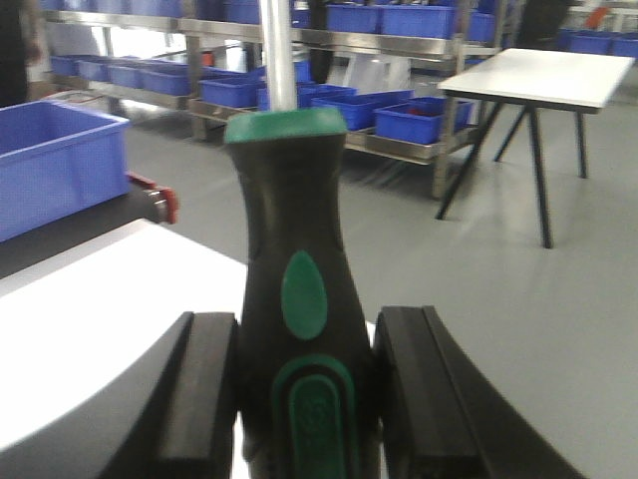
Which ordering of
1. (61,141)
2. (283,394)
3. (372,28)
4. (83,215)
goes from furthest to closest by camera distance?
(372,28), (83,215), (61,141), (283,394)

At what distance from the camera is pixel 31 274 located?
918 millimetres

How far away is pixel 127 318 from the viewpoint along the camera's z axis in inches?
31.89

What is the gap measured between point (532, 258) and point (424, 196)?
0.759 metres

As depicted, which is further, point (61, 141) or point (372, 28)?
point (372, 28)

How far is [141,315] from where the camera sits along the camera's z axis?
816mm

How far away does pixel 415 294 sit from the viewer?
6.619 ft

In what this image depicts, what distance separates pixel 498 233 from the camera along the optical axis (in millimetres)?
2456

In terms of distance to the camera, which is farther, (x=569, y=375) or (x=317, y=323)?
(x=569, y=375)

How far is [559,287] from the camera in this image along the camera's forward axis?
2045 millimetres

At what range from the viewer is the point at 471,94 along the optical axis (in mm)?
2181

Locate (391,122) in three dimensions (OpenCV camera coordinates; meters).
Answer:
(0.441, -0.515, 2.650)

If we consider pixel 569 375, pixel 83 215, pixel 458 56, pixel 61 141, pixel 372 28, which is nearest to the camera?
pixel 61 141

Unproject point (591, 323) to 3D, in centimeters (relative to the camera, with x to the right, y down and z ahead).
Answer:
(104.9, 39.3, 184.9)

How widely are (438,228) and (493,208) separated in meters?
0.411

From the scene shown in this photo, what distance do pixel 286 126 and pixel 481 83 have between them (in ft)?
7.889

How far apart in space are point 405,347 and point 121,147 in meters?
1.054

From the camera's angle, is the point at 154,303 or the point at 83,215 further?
the point at 83,215

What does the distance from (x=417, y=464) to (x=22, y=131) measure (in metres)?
1.365

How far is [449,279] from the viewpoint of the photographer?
6.914ft

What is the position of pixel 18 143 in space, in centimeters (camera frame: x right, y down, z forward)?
(-70.3, -18.1, 119.9)

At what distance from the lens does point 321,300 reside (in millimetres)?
100

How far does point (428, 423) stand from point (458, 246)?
2.373 metres
